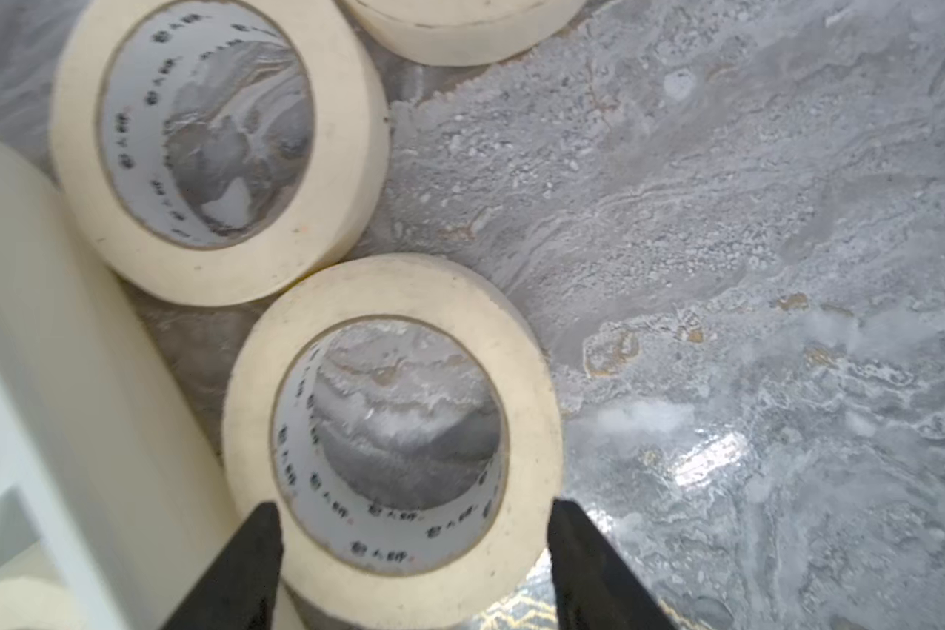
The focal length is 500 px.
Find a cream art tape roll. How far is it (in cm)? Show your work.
Location: (395, 568)
Edge pixels: (224, 452), (560, 433)
Apparent span = sqrt((560 - 224)^2 + (452 - 433)^2) = 337 px
True span: about 11.1 cm
Distance from the camera = focal length * true span / apparent span = 500 * 11.1 / 337 = 16.5 cm
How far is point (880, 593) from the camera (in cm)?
17.3
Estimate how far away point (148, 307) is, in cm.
21.3
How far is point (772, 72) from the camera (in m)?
0.176
